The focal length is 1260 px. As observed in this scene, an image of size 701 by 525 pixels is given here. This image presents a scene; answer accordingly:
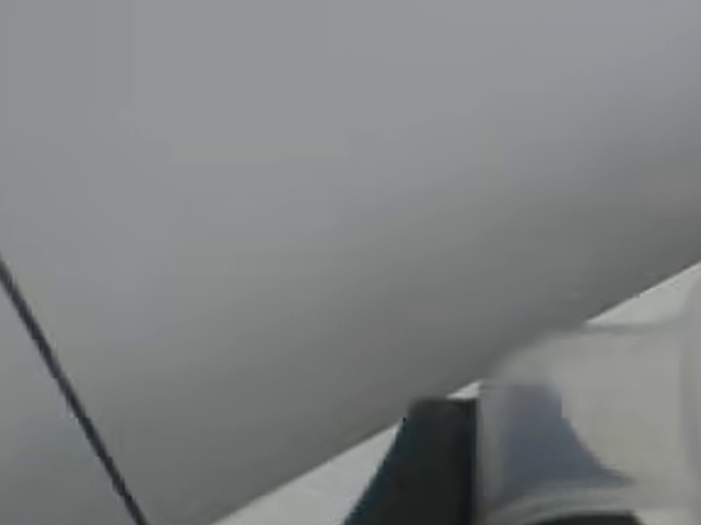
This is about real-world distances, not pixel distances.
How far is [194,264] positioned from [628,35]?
184 mm

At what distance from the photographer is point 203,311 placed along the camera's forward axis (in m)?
0.465

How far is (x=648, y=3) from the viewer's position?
47.0 cm

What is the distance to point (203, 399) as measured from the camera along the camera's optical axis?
0.483m

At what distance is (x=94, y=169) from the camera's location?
0.425m

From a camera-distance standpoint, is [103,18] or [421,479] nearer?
[421,479]

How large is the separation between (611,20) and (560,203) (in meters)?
0.078

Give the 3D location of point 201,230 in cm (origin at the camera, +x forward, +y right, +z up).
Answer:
(44.8, -5.1, 1.1)

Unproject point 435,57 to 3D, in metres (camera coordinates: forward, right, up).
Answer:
(0.448, 0.030, 0.073)

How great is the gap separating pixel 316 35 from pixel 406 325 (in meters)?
0.132

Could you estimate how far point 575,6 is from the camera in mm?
458

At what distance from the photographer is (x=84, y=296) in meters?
0.446

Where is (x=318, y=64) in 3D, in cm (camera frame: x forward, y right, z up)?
(43.3, -1.1, 6.8)

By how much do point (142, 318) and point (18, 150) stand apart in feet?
0.254

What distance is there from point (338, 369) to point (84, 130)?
144 millimetres

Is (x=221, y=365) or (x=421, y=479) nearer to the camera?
(x=421, y=479)

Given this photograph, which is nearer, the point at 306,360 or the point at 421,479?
the point at 421,479

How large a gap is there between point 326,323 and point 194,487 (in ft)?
0.269

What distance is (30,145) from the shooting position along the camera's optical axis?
0.413 m

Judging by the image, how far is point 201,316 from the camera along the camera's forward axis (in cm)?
46.5

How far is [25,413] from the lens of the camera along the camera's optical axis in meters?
0.459
